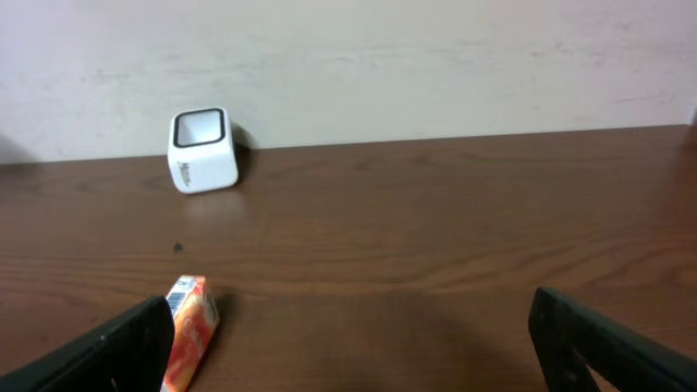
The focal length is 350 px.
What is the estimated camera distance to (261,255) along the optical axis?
368mm

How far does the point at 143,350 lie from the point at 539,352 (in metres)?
0.098

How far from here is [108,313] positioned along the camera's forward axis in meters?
0.319

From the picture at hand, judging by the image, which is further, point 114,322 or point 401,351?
point 401,351

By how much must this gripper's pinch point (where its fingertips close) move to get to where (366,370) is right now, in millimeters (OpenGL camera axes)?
(15, -90, -155)

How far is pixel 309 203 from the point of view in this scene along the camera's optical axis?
0.449m

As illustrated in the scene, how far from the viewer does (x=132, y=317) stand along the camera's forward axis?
75 millimetres

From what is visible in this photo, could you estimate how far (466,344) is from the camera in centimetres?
26.1

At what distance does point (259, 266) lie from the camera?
0.355 metres

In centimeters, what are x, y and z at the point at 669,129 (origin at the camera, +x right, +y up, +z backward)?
(51.2, 10.4, -55.4)

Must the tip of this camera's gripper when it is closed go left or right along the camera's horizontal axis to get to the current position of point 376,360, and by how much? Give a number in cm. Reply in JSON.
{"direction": "right", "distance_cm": 2.3}

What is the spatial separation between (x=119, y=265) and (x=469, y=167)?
0.448m

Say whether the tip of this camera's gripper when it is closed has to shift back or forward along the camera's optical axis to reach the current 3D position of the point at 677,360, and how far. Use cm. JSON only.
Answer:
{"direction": "back", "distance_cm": 3.3}

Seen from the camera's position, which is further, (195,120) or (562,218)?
(195,120)

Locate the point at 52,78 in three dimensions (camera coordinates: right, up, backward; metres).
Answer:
(-0.465, 0.184, -0.556)

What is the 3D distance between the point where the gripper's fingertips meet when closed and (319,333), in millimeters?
201

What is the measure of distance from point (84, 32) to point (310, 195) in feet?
1.383

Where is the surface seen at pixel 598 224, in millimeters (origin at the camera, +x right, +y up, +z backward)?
(265, -32, -366)

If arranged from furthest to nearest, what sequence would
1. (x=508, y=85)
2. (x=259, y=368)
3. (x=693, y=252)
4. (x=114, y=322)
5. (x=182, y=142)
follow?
1. (x=508, y=85)
2. (x=182, y=142)
3. (x=693, y=252)
4. (x=259, y=368)
5. (x=114, y=322)

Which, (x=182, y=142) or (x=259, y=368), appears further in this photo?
(x=182, y=142)

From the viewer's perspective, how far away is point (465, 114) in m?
0.563

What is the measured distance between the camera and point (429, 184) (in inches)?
18.21

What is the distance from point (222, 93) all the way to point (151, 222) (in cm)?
23.4

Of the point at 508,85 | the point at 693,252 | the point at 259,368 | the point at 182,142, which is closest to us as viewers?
the point at 259,368

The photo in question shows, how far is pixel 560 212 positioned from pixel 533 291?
0.447 feet

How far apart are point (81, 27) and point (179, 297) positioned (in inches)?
19.33

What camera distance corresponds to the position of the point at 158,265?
369 mm
